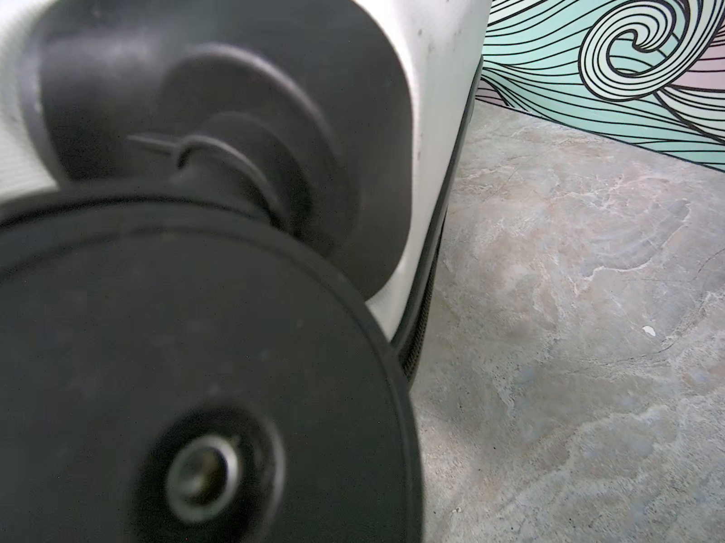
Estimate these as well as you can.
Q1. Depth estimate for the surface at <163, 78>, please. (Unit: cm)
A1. 6

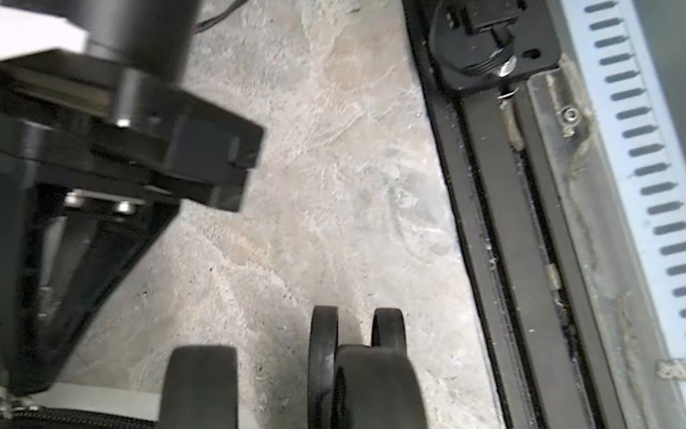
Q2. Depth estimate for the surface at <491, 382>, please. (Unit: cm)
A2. 32

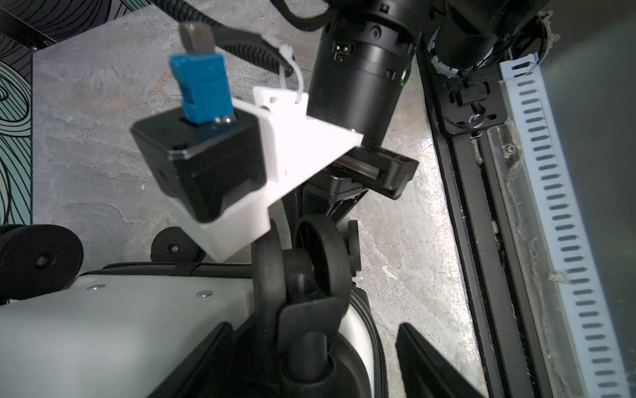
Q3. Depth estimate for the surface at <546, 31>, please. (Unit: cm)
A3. 26

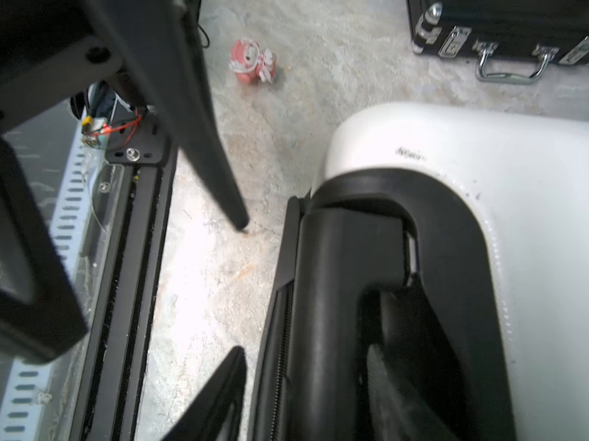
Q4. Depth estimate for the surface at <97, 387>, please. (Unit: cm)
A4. 26

